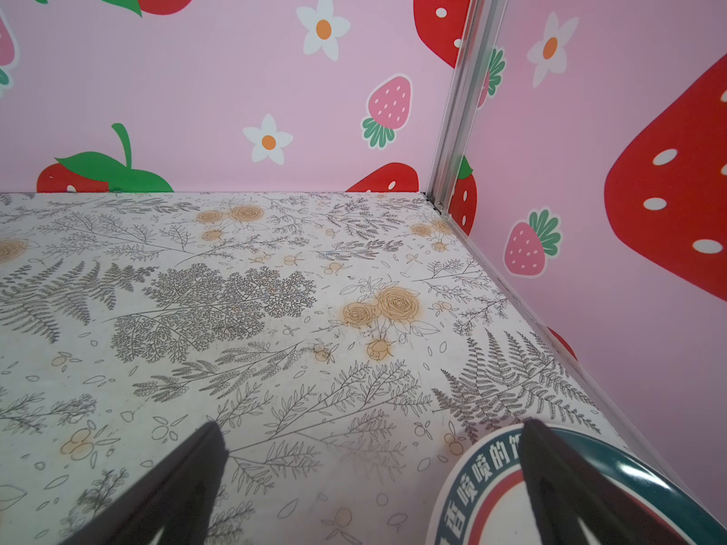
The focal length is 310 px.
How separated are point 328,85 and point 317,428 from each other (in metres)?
0.388

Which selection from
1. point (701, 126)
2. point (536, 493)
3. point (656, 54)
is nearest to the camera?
point (536, 493)

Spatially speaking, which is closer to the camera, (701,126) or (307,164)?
(701,126)

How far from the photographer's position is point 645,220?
9.43 inches

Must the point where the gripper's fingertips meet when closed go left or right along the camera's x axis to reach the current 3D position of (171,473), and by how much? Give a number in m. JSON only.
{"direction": "left", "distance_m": 0.047}

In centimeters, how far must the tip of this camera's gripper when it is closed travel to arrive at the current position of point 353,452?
10.8

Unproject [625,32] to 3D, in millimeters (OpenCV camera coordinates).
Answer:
(217, -186, 241)

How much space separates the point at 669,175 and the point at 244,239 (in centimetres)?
38.3

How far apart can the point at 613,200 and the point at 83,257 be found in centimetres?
48.3

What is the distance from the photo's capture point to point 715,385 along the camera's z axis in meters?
0.207

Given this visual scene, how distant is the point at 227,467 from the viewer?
17.6 cm

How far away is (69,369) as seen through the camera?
0.688 ft

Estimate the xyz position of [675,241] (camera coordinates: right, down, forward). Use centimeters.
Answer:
(23.4, -2.2, 22.2)

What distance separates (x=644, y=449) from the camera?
247 mm

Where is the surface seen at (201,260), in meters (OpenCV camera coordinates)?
(-0.159, -0.012, 0.305)

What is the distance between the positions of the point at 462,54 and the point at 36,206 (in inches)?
21.41

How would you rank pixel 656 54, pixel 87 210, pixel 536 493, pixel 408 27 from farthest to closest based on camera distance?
pixel 408 27 → pixel 87 210 → pixel 656 54 → pixel 536 493

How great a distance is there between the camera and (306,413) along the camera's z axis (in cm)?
20.4

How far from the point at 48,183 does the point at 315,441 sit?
0.464m

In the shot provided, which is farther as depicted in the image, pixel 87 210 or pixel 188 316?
pixel 87 210

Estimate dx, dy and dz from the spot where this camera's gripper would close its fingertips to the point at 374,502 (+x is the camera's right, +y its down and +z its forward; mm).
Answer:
(4, 70, 75)

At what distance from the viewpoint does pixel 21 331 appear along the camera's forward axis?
22.7 cm

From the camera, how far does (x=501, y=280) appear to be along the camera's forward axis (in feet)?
1.351

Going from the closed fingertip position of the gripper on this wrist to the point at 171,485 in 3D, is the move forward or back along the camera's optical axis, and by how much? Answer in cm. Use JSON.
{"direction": "back", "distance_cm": 2.2}

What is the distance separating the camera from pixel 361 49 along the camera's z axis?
391 mm

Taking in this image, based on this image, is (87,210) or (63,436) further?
(87,210)

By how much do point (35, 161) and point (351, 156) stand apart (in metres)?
0.390
